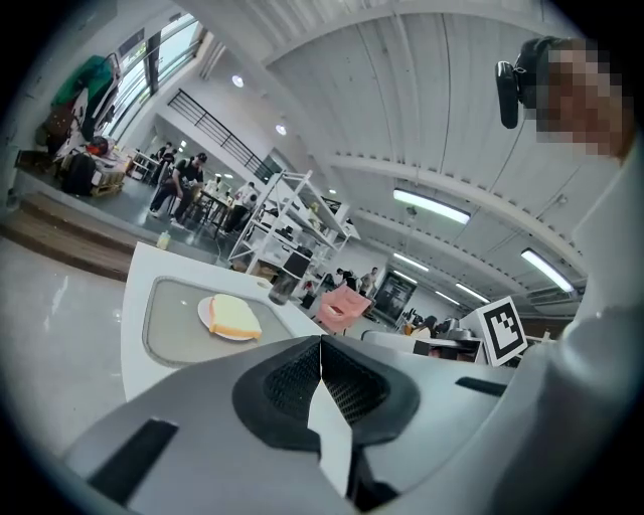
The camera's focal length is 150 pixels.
camera to the spot at pixel (359, 211) distance pls
Report lengths in centimeters. Round it. Number only. 407
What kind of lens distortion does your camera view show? Strong fisheye distortion with dark corners.
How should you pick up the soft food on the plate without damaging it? Grip it gently by its edges so it doesn't get squashed or torn.
How far off is the bread seen at (238, 319) from whoever took this picture in centimeters? Round it. Number only. 30
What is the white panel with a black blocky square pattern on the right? It is a fiducial marker, a printed tag that cameras can recognise.
